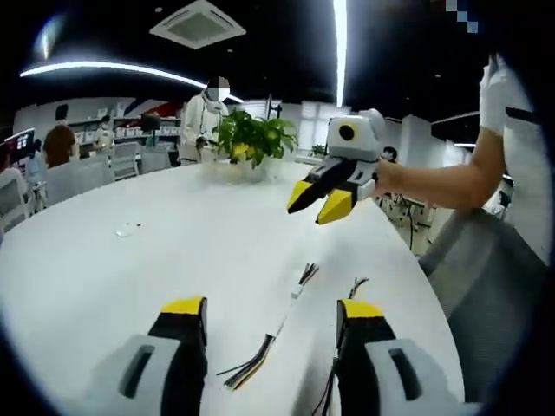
Prompt: how far away is the white desk @ column 131, row 269 from point column 257, row 235
Response: Around 24 cm

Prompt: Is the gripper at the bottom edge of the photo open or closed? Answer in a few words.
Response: It is open.

Prompt: How far is point column 223, row 287 from where the picture was taken?
Response: Around 21 cm

Prompt: How far back from the lens is point column 359, row 252?
Response: Around 32 cm

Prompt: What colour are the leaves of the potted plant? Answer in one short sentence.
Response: The leaves of the plant are green.

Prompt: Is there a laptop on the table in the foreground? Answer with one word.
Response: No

Prompt: Can you tell me which is farther away, the white desk @ column 131, row 269 or point column 257, row 235?
Response: Point column 257, row 235

